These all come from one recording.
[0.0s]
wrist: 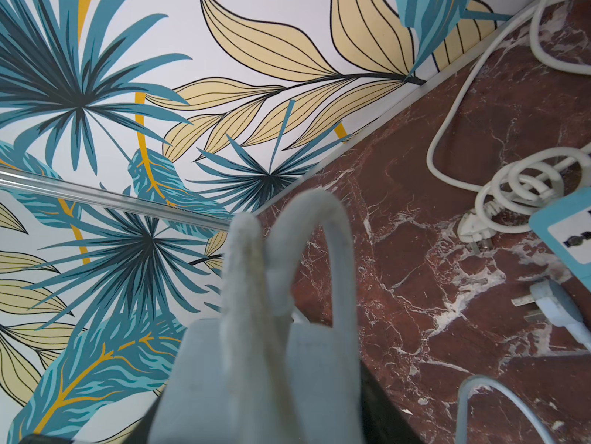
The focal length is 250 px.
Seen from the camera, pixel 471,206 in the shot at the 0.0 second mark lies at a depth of 34 cm.
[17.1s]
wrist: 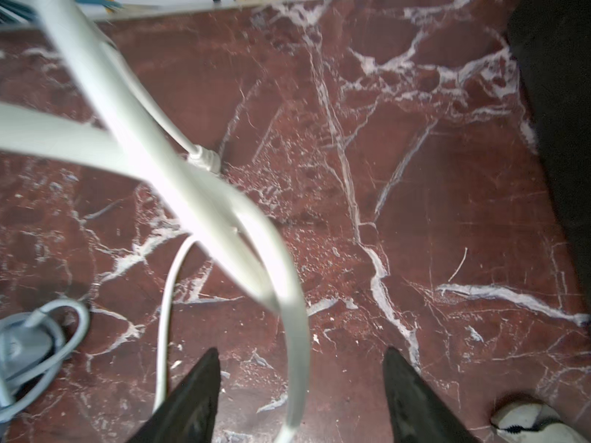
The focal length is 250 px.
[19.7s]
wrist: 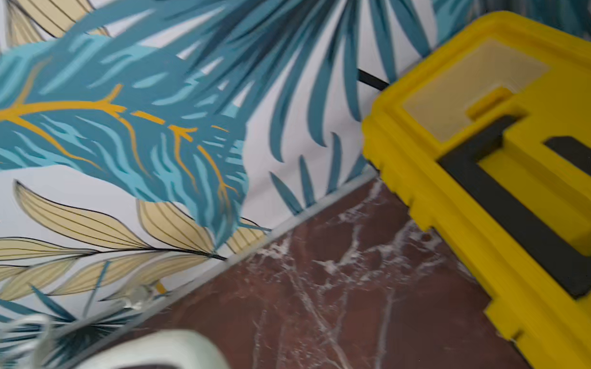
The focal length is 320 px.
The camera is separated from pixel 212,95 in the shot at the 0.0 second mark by 42 cm.
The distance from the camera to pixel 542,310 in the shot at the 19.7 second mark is 22 cm.
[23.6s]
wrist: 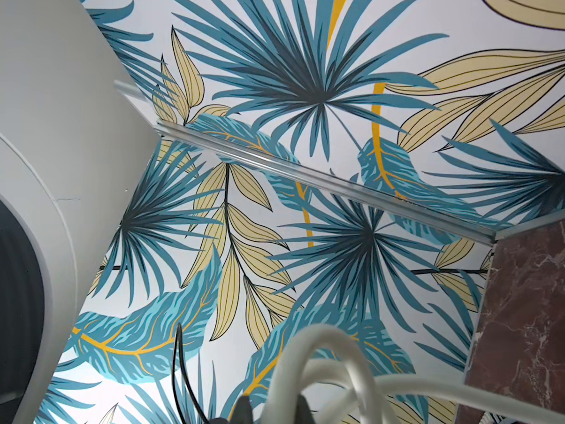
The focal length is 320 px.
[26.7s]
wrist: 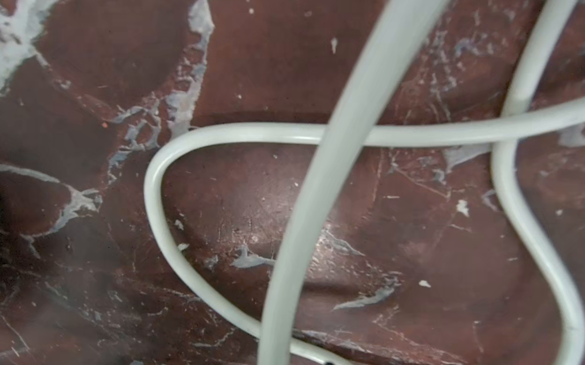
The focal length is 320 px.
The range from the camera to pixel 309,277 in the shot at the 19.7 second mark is 50 cm.
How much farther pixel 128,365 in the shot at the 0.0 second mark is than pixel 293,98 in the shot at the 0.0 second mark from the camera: 14 cm.
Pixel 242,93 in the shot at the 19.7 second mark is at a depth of 43 cm.
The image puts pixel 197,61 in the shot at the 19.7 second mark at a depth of 39 cm.
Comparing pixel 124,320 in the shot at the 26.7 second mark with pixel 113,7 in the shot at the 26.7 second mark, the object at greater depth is pixel 124,320 in the shot at the 26.7 second mark.
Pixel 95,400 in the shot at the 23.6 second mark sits 77 cm from the camera.
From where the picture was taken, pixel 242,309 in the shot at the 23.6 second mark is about 82 cm away.
